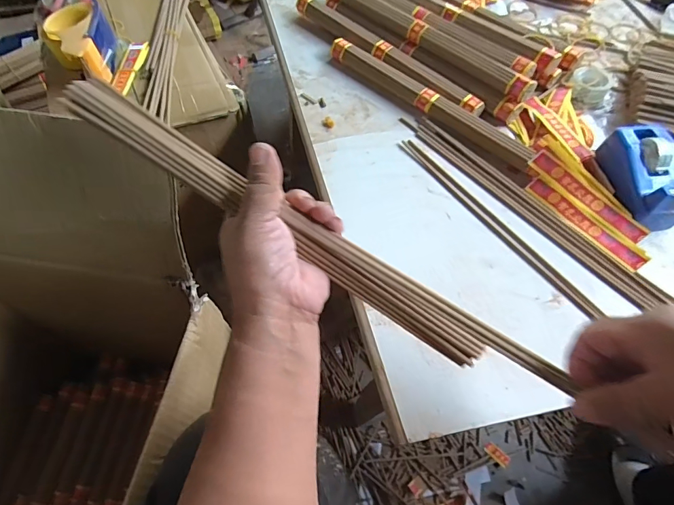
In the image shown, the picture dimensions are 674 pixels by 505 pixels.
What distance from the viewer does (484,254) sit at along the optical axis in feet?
1.400

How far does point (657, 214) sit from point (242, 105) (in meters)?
0.502

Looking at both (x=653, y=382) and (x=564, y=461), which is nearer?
(x=653, y=382)

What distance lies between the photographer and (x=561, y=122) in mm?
499

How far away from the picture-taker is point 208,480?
0.737 feet

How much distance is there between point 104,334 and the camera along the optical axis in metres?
0.654

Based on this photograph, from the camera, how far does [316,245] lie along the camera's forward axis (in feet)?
0.887

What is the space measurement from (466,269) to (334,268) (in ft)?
0.629

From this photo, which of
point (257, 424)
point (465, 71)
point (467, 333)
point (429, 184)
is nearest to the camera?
point (257, 424)

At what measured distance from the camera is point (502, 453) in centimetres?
73.4

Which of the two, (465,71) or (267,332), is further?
(465,71)

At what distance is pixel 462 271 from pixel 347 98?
0.270 m

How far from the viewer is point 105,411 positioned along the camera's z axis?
603 millimetres

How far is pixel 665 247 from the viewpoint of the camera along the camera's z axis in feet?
1.443

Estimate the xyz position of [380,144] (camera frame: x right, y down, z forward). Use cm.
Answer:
(4.9, -12.8, 49.7)

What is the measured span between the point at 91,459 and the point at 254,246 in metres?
0.556

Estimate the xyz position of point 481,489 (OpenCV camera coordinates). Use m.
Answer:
(0.232, 0.387, 0.704)

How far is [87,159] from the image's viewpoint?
1.085 ft

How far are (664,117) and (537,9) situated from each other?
0.890 ft

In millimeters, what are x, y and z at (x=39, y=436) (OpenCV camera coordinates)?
(-474, 293, 608)

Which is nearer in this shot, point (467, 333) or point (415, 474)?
point (467, 333)

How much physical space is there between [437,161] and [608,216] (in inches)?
6.83

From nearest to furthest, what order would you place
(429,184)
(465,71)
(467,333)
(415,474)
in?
(467,333)
(429,184)
(465,71)
(415,474)
